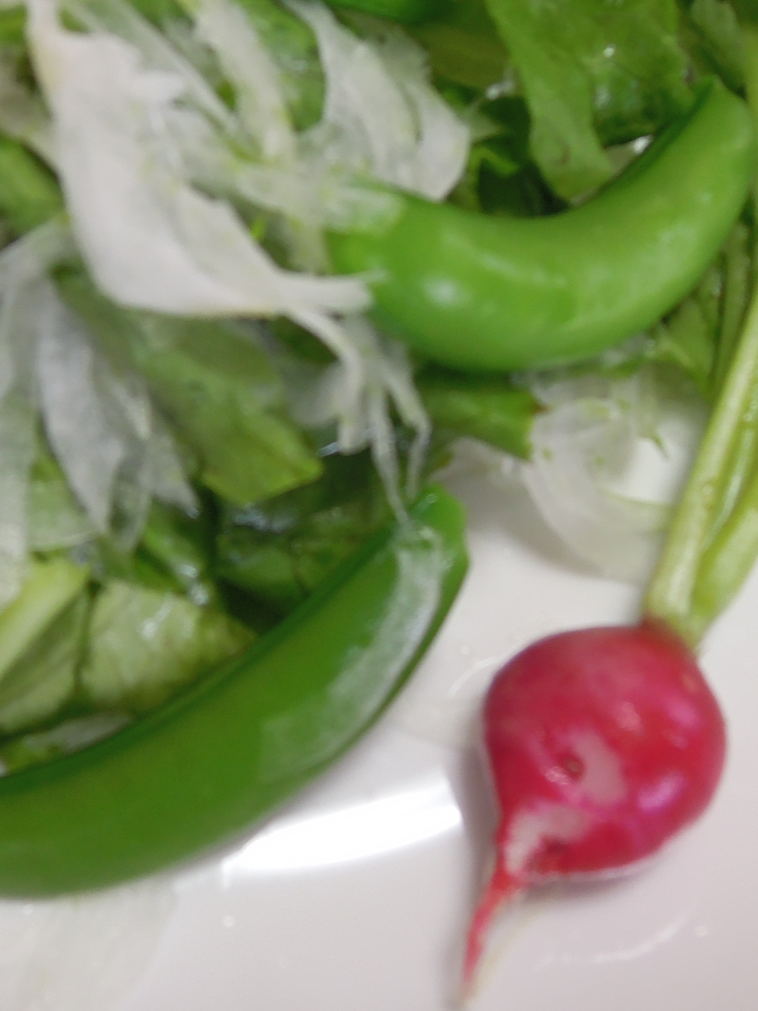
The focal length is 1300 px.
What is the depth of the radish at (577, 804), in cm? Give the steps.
Opposite edges: (667, 629), (462, 995)
Actual size: about 4.6 cm
Size in pixels = sqrt((667 - 462)^2 + (995 - 629)^2) = 420 px
Depth = focal length * actual size / size in pixels = 1300 * 4.6 / 420 = 14.2 cm
